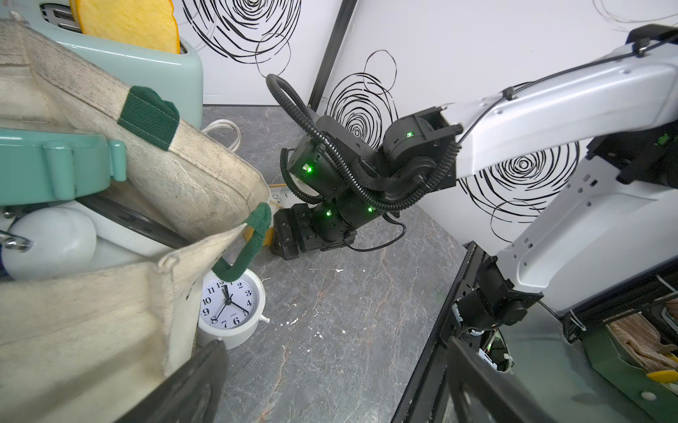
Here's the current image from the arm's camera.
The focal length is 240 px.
Would a 5 cm advance along the gripper axis leave the fingertips short of the level of the green handle near (227, 272)?
1. No
2. Yes
-> 2
Tell me: is the white alarm clock near (231, 304) closer to or farther from the camera than the canvas bag near (97, 332)?
1. farther
2. closer
-> 1
Which side of the image should the white alarm clock near (231, 304) move toward to become horizontally centred?
1. left
2. right
-> 2
Hey, can you tell whether the gripper is left or right of the canvas bag near (97, 332) in this picture?
1. left
2. right
-> 2
keeping the gripper still, which horizontal direction in the frame should the green handle near (227, 272) go to line up with it?
1. right
2. left
-> 1
